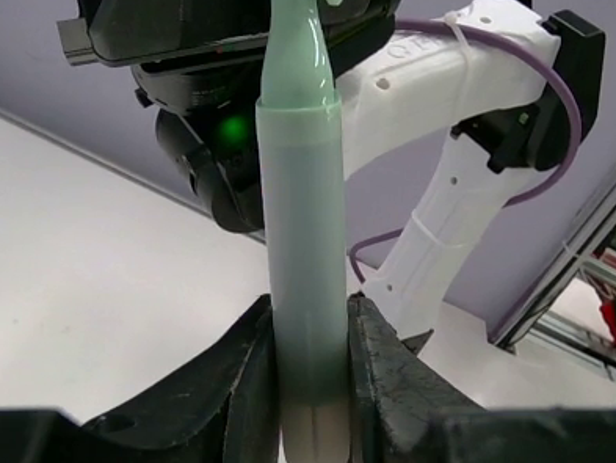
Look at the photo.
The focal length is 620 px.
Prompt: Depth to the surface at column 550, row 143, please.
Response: Maybe 43.2 cm.

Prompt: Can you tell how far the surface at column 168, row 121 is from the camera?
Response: About 31.0 cm from the camera.

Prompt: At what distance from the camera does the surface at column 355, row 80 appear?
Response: It's roughly 32.3 cm from the lens.

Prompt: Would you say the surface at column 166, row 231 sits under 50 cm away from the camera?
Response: no

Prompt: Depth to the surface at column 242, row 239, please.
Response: The camera is 85.3 cm from the surface at column 242, row 239.

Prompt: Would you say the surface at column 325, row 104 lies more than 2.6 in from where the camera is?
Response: yes

